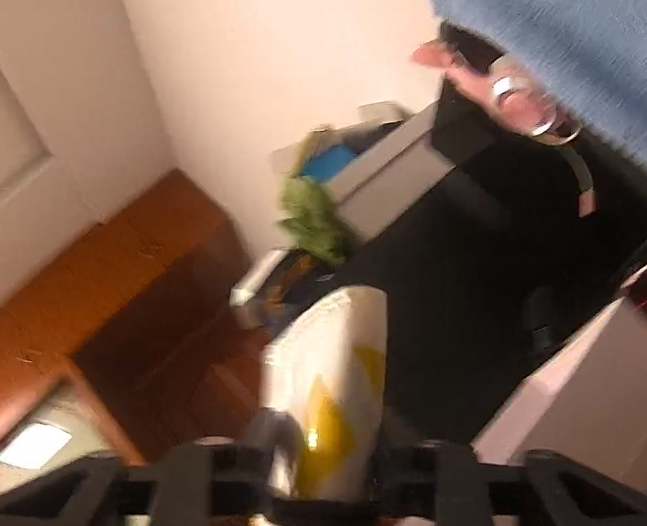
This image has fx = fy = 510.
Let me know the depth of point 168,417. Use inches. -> About 95 inches
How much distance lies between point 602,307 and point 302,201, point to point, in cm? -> About 44 centimeters
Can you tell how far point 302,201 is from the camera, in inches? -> About 29 inches
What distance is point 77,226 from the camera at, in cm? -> About 218 centimeters
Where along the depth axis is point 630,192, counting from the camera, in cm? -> About 51 centimeters
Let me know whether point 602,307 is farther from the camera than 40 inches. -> No
